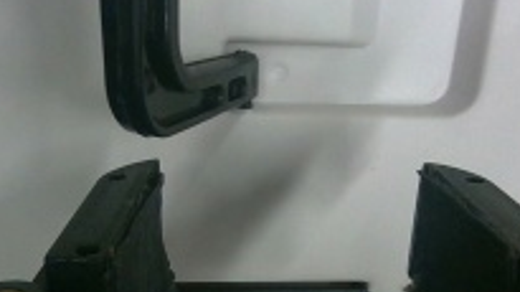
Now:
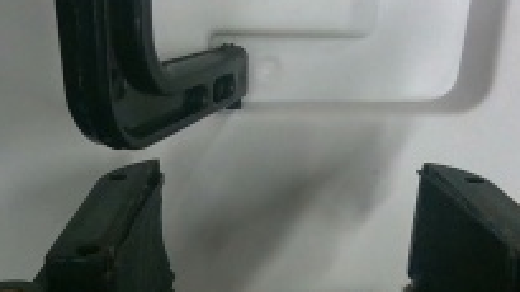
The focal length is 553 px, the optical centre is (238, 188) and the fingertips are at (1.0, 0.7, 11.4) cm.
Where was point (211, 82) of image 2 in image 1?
[226, 83]
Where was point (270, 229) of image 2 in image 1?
[274, 220]
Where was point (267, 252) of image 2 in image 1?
[271, 240]
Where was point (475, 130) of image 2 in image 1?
[465, 133]
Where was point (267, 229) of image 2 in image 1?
[272, 220]
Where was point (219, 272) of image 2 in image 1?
[225, 257]
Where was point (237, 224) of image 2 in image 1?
[244, 214]
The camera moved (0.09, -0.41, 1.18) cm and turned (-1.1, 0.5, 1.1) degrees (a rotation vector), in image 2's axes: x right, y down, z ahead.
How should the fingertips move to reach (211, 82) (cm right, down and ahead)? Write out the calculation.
Match in image 1: (226, 83)
Lens distortion: small
With the camera's turn undone = (226, 83) rotated by (1.1, -0.5, -1.1) degrees = (219, 72)
Disparity in y = 72 - 82 = -10 px
Pixels from centre = 72 - 188 = -116 px
Depth = (focal length × move down - pixels from centre × move ahead) / disparity = (553 × (-0.41) - (-116) × 1.18) / (-10) = (-226.73 - (-136.88)) / (-10) = -89.85 / (-10) = 9.0 cm
Right of the camera = (x - centre x) × depth / focal length = (211 - 238) × 9.0 / 553 = -0.4 cm
Down from the camera = (y - centre y) × depth / focal length = (82 - 188) × 9.0 / 553 = -1.7 cm
Offset = (right, down, depth) - fingertips = (-0.4, -1.7, 9.0) - (1.0, 0.7, 11.4) = (-1.4, -2.4, -2.4) cm
Would the fingertips close on that exact spot? no
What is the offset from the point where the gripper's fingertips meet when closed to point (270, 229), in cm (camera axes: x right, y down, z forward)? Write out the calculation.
Match in image 1: (274, 220)
Lens distortion: small
With the camera's turn undone = (274, 220) rotated by (1.1, -0.5, -1.1) degrees = (270, 209)
Disparity in y = 209 - 229 = -20 px
Pixels from centre = 209 - 188 = 21 px
Depth = (focal length × move down - pixels from centre × move ahead) / disparity = (553 × (-0.41) - 21 × 1.18) / (-20) = (-226.73 - 24.78) / (-20) = -251.51 / (-20) = 12.6 cm
Right of the camera = (x - centre x) × depth / focal length = (270 - 238) × 12.6 / 553 = 0.7 cm
Down from the camera = (y - centre y) × depth / focal length = (229 - 188) × 12.6 / 553 = 0.9 cm
Offset = (right, down, depth) - fingertips = (0.7, 0.9, 12.6) - (1.0, 0.7, 11.4) = (-0.3, 0.2, 1.2) cm
Would the fingertips close on that exact spot? maybe
